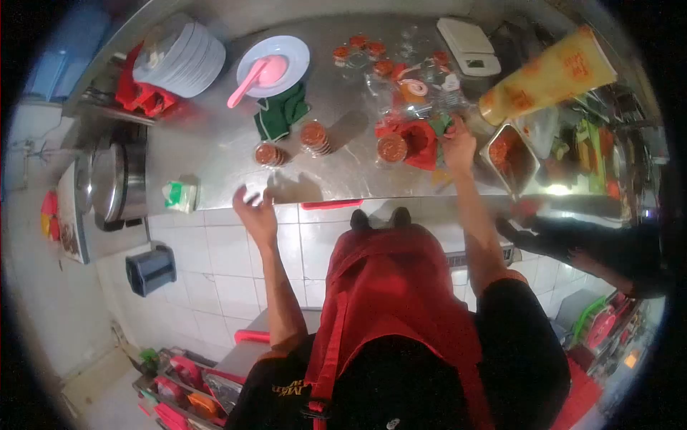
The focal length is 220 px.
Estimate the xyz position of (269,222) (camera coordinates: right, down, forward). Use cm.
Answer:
(-14.4, 1.3, 44.2)

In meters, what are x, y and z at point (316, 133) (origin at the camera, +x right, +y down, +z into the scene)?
(-0.045, -0.164, 0.413)

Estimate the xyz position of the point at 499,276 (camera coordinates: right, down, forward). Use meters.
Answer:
(0.273, 0.102, 0.294)

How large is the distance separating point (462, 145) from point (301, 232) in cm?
123.7

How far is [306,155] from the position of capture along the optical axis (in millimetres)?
562

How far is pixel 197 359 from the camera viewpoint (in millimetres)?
1653

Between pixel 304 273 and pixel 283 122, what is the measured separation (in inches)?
46.31

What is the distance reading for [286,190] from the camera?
57.1 centimetres

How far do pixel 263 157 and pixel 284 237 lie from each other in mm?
1106

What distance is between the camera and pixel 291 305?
0.426 metres

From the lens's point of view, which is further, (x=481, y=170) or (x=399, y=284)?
(x=481, y=170)

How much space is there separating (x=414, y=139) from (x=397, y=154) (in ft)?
0.480

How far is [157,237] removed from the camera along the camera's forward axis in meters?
1.546

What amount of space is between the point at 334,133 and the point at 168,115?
64.0cm

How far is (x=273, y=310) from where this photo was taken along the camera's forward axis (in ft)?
1.325

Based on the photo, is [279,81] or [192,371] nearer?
[279,81]

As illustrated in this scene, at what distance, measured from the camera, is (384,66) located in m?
0.504

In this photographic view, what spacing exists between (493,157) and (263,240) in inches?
23.89

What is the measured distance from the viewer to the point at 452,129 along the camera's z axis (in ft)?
1.500

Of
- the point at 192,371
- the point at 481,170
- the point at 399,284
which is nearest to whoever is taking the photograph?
the point at 399,284

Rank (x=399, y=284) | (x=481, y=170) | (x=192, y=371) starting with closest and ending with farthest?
(x=399, y=284), (x=481, y=170), (x=192, y=371)

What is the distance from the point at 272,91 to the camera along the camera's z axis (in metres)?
0.519
